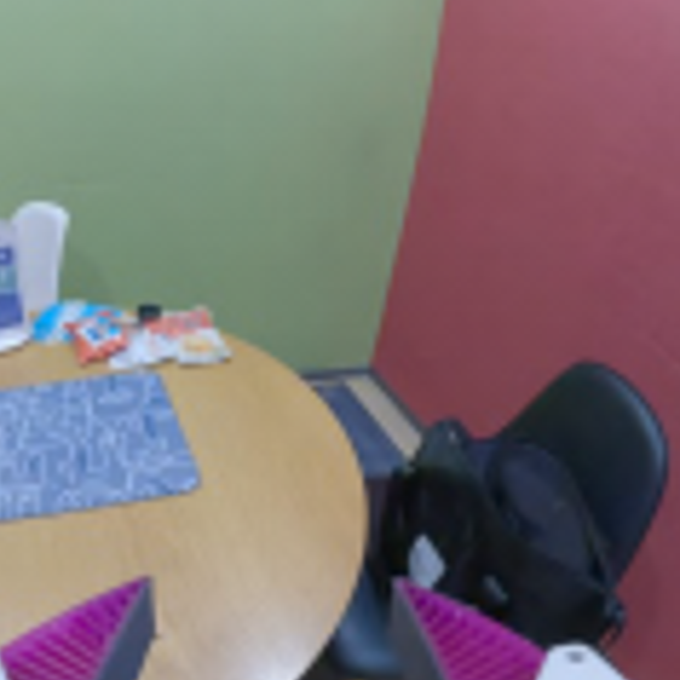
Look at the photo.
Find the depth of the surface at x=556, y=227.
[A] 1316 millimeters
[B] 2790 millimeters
A
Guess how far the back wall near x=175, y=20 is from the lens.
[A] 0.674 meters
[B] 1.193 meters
B
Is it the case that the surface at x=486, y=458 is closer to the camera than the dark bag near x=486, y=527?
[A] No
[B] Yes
A
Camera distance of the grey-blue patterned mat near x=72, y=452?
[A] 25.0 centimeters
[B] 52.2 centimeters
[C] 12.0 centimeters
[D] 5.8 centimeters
B
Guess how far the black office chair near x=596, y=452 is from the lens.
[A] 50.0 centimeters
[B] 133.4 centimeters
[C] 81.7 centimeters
C
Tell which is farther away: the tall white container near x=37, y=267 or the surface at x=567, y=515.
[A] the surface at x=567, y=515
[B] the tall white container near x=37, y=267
B
